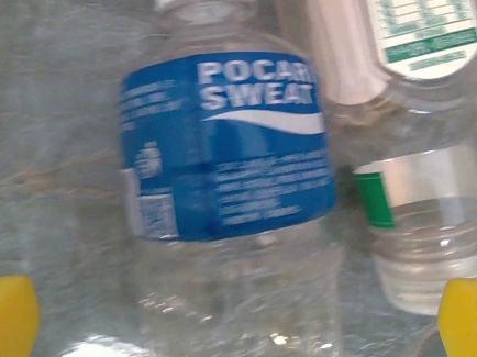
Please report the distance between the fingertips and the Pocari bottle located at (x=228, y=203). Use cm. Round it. Approximately 2 centimetres
